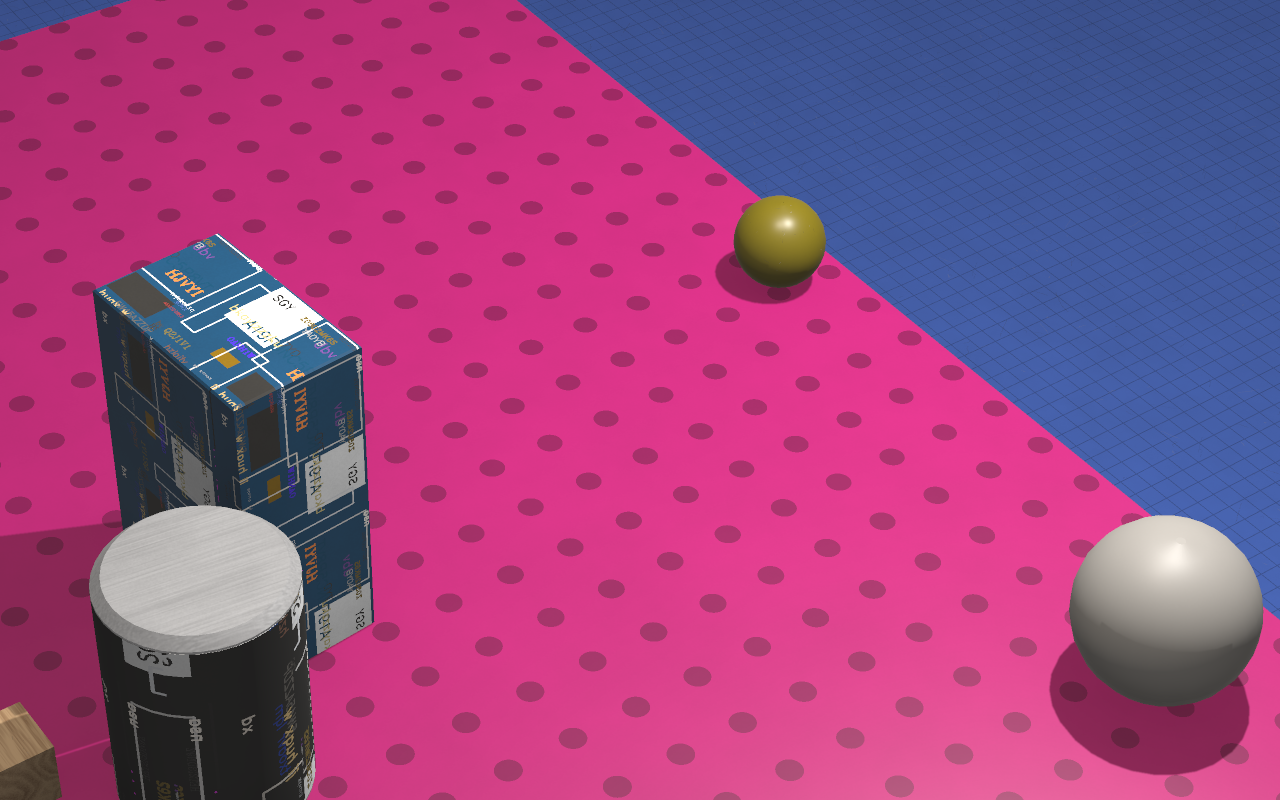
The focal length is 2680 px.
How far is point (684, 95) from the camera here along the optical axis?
2.49 m

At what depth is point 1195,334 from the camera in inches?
88.07

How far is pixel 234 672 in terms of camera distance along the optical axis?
92.5 centimetres

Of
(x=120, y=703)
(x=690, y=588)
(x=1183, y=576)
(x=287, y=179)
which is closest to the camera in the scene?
(x=120, y=703)

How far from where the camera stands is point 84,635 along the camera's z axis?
106.6 cm

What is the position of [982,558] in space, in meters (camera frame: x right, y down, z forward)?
(0.142, 0.066, 1.117)

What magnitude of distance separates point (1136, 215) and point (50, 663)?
58.85 inches

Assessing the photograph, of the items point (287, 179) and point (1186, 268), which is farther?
point (1186, 268)

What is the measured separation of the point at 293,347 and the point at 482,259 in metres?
0.29

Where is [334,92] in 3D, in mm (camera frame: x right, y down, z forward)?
(-156, -157, 1367)

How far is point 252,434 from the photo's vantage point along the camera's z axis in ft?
3.18

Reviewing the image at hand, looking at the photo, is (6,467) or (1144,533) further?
(6,467)

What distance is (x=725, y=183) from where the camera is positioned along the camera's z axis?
51.84 inches

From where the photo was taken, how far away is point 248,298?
1.00 meters

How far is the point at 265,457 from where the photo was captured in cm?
98.0

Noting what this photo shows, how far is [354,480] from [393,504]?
0.362 feet

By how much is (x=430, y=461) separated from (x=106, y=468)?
0.451 ft

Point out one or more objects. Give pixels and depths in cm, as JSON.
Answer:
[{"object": "ball", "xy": [779, 241], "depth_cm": 122.4}]
